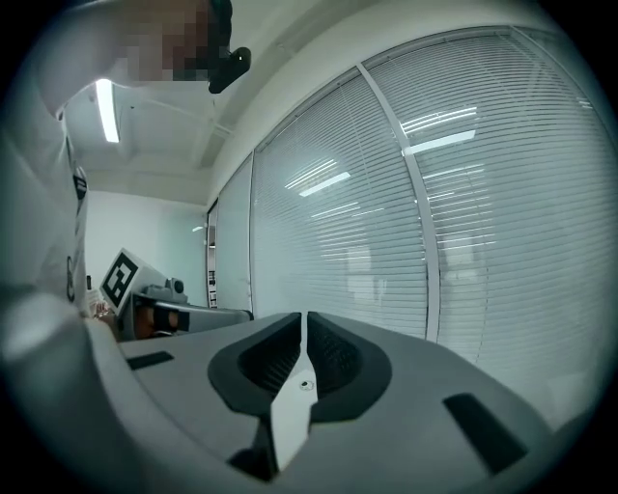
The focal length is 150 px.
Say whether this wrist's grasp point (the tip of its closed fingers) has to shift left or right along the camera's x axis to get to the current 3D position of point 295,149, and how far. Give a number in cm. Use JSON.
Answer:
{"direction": "left", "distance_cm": 7.8}

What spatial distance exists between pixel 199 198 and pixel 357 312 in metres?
3.330

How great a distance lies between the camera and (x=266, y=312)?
905mm

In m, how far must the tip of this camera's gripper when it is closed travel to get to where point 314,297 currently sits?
0.588

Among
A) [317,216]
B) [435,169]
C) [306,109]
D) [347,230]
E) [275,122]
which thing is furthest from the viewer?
[275,122]

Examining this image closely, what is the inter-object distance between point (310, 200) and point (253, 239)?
58.2 centimetres

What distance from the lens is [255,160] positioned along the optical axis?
1.168 meters

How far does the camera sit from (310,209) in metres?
0.705

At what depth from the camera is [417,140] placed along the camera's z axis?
0.376 metres

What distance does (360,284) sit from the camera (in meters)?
0.519

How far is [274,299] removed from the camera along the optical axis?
2.800 feet

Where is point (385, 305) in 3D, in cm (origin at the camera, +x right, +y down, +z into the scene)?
(26.3, 21.0, 45.0)

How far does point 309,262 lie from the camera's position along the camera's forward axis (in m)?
0.693

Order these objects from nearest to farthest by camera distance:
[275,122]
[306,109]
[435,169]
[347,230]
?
[435,169]
[347,230]
[306,109]
[275,122]

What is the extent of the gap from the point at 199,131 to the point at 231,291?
8.320 feet

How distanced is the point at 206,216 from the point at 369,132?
303.7 centimetres

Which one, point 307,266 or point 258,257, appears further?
point 258,257

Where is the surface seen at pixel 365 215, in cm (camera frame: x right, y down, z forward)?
(20.9, -10.9, 52.0)

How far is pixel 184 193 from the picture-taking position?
7.553 ft

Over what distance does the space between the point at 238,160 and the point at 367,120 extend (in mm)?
1488

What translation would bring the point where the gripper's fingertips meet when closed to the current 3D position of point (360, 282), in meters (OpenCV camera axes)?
(0.198, 0.088, 0.413)

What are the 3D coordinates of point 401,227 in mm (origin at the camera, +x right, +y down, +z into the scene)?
(302, -58, 434)

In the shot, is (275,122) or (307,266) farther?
(275,122)

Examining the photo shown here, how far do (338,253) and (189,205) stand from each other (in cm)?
313.7

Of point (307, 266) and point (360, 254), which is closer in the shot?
point (360, 254)

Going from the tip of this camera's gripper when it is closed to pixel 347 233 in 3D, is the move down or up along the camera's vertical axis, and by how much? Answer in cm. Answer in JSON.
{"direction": "up", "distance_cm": 9.6}

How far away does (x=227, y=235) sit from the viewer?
1.474m
